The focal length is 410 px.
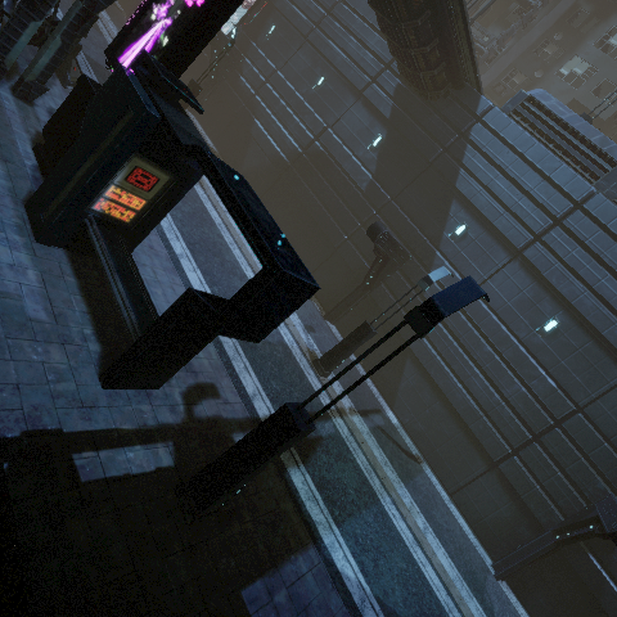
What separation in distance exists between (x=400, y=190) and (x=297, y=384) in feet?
38.2

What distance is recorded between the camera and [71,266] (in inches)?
342

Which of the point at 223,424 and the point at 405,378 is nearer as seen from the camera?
the point at 223,424

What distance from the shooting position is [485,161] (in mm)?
17516

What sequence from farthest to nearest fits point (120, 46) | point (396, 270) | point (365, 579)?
point (396, 270) → point (120, 46) → point (365, 579)

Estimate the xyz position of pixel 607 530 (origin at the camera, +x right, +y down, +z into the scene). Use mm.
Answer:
(8264, 6110, 10618)

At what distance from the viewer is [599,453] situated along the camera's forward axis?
1357 centimetres

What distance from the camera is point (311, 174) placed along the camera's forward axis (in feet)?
72.7

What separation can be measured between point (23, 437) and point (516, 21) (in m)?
40.5

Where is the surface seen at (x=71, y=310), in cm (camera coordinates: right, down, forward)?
(-425, 4, 786)

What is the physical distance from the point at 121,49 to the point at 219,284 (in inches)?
251

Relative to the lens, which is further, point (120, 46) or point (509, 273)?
point (509, 273)

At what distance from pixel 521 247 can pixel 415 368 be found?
21.8 ft

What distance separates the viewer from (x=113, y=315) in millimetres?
8611

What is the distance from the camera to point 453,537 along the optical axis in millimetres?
13568

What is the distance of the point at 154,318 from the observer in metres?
8.15

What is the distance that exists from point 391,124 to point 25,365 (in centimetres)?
1905

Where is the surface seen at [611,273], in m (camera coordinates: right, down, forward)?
(11.39, -1.33, 14.53)

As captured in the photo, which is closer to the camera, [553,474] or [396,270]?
[553,474]

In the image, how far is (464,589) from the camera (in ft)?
38.5

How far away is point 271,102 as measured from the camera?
2461 centimetres

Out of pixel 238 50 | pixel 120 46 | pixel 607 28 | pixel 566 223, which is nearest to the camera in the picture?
pixel 120 46

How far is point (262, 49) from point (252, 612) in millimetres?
28767
